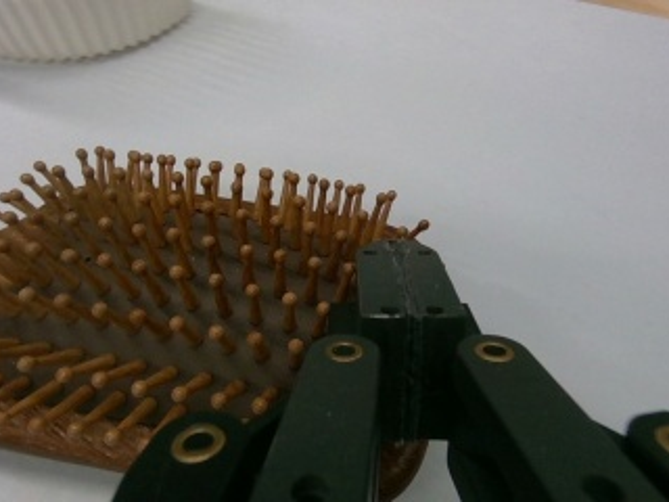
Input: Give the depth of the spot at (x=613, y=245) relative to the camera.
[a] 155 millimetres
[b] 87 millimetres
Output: [a]
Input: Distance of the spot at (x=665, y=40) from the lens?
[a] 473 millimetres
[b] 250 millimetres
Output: [b]
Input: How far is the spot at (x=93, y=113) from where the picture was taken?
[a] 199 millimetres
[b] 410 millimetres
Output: [a]
